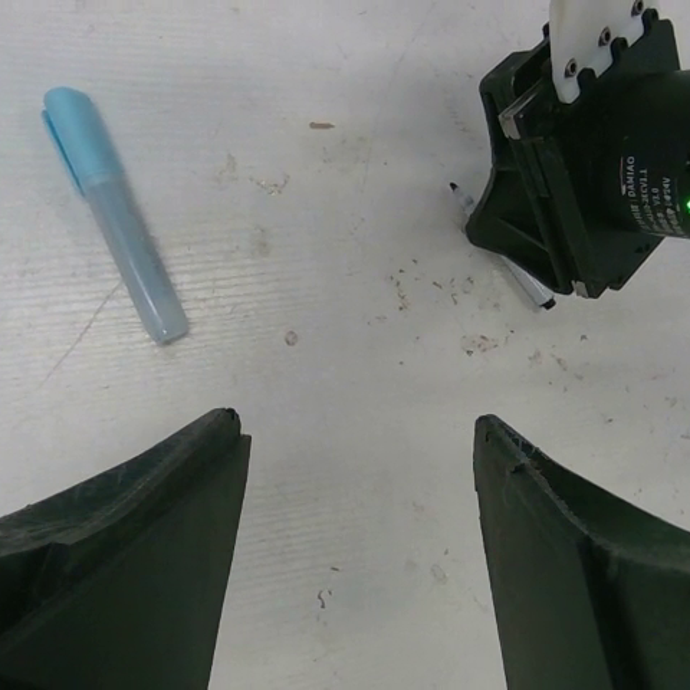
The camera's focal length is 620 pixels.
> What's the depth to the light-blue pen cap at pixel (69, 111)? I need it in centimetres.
Depth: 26.8 cm.
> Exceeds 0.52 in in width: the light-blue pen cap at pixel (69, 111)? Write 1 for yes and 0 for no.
1
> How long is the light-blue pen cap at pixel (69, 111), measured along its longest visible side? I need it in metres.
Estimated 0.042 m.
